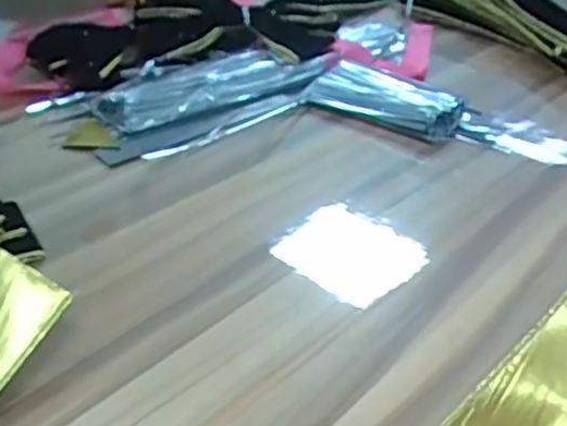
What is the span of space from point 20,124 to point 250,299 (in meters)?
0.311

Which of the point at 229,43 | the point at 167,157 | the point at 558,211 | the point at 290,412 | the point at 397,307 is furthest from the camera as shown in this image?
the point at 229,43

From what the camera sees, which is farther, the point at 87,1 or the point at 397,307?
the point at 87,1

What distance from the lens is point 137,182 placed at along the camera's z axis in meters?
0.516

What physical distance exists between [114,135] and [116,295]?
20.3 centimetres

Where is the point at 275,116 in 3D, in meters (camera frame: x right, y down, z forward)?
(-0.007, -0.089, 0.615)

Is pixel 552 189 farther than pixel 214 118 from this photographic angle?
No

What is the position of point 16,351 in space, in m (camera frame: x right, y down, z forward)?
(-0.130, 0.067, 0.327)

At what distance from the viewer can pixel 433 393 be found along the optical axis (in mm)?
346

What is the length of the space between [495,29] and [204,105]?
0.423m

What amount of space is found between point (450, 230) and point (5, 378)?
0.287m

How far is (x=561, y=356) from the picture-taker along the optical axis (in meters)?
0.348

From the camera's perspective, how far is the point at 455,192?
0.498 meters

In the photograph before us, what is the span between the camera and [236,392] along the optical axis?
34.3 centimetres

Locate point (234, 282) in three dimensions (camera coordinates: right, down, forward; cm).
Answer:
(-3.0, 4.3, 41.4)

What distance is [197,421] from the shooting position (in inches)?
12.96

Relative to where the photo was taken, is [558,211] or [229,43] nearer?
[558,211]

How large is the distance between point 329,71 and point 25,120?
11.22 inches

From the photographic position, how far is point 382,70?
25.62 inches

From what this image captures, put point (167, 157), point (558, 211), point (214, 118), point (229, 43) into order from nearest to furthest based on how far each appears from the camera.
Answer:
point (558, 211) < point (167, 157) < point (214, 118) < point (229, 43)

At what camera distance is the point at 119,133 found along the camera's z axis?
56.8 cm

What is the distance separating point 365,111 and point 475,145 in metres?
0.101

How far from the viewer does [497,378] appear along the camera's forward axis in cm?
34.0
